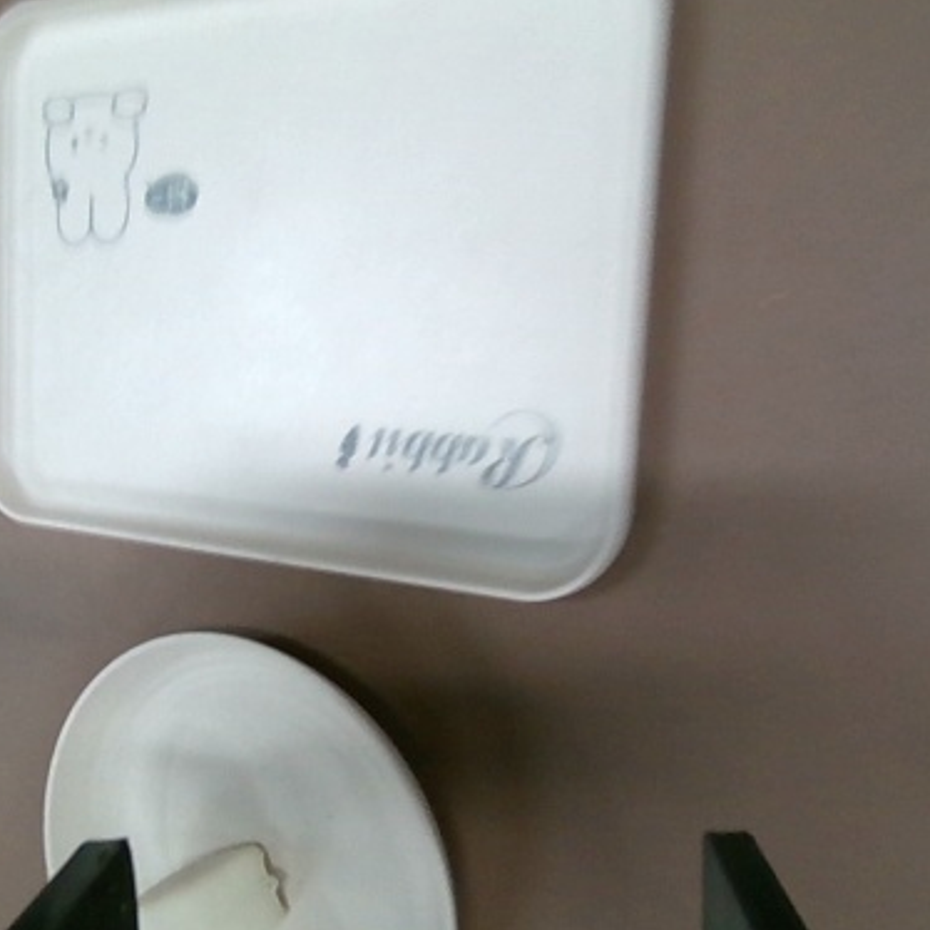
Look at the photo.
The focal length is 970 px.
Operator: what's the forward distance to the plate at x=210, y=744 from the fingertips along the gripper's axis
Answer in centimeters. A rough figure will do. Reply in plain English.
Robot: Measured along the approach axis, the fingertips are short of the plate at x=210, y=744 by 21 cm.
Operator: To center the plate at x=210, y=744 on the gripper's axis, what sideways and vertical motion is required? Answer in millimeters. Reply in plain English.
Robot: The alignment correction needed for the plate at x=210, y=744 in the gripper's frame is 96 mm to the left and 63 mm down.
